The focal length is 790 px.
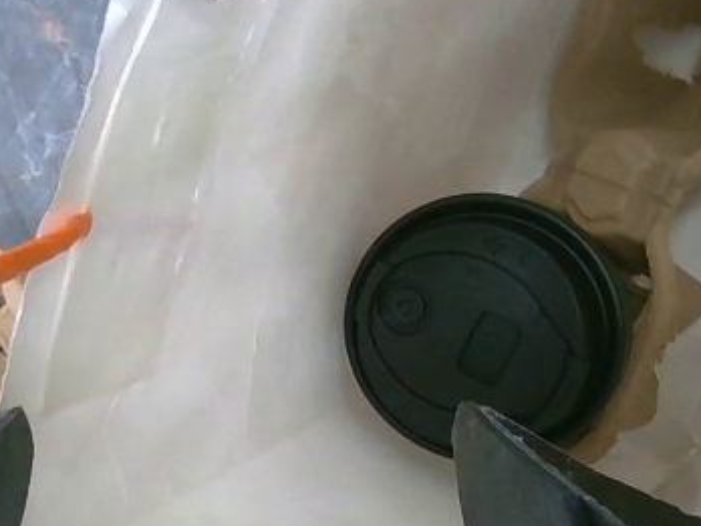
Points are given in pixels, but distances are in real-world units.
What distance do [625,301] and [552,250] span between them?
0.025m

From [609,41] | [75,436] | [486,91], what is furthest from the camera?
[609,41]

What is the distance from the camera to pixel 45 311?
0.447 ft

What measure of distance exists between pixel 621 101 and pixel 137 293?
250 millimetres

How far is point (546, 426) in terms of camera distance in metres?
0.245

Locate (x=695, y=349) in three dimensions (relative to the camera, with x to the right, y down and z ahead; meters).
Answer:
(0.143, 0.037, 0.346)

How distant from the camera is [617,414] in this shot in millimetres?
251

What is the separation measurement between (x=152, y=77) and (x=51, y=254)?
1.52 inches

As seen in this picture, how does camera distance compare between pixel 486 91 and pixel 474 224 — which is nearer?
pixel 474 224

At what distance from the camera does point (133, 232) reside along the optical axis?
156mm

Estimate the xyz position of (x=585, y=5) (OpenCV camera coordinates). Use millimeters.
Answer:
(95, -105, 348)

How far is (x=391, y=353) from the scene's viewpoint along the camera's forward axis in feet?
0.849

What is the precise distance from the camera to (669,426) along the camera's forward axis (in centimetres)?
35.1

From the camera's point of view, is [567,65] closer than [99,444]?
No

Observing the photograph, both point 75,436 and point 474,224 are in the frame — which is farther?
point 474,224

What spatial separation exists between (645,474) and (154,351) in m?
0.258

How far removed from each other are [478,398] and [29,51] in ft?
1.198

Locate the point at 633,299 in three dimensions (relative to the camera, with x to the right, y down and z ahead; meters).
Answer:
(0.085, 0.012, 0.252)

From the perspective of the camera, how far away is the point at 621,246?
293 millimetres

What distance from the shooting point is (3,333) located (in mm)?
487

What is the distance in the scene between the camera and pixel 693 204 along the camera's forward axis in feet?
1.127

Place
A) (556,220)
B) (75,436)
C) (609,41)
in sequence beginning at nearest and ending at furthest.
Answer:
(75,436) < (556,220) < (609,41)

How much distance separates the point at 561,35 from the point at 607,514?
11.29 inches
